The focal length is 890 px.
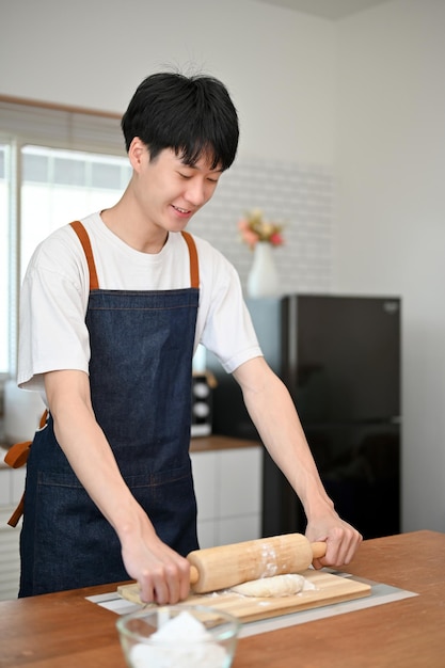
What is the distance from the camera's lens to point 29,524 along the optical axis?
1.95 meters

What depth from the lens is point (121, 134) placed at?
4344 millimetres

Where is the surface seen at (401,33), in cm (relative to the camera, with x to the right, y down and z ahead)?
(95, -159, 472)

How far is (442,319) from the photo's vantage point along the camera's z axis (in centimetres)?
445

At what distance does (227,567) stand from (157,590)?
17cm

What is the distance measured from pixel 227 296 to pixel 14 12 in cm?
253

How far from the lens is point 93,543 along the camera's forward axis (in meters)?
1.87

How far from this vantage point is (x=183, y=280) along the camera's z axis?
6.87 feet

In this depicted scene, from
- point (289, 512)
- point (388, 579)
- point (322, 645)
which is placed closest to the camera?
point (322, 645)

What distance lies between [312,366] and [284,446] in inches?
86.4

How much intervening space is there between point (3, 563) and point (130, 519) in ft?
7.40

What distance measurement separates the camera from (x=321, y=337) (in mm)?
4141

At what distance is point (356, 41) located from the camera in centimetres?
498

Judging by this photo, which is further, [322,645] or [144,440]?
[144,440]

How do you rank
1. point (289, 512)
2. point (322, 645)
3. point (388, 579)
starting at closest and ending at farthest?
point (322, 645)
point (388, 579)
point (289, 512)

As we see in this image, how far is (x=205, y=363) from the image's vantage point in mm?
4633

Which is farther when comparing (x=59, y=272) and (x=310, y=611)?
(x=59, y=272)

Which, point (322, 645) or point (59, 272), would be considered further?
point (59, 272)

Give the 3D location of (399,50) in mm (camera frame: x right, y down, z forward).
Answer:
(944, -1510, 4738)

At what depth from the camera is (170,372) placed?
2.04 metres

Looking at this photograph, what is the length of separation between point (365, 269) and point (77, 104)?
1814 mm

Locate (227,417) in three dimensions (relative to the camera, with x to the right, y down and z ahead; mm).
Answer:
(27, 420, 4461)

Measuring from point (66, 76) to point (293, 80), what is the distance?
1.38m
